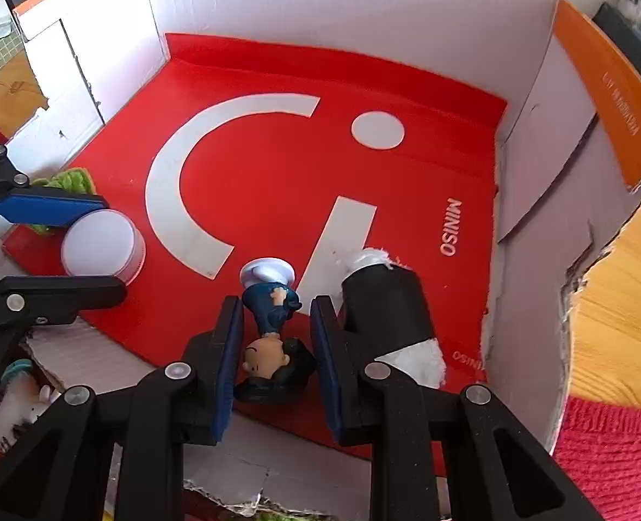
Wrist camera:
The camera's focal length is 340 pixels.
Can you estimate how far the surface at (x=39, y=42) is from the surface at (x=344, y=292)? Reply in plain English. ~212 mm
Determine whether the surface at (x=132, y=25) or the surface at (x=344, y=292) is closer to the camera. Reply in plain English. The nearer one is the surface at (x=344, y=292).
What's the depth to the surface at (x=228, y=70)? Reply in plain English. Around 213 mm.
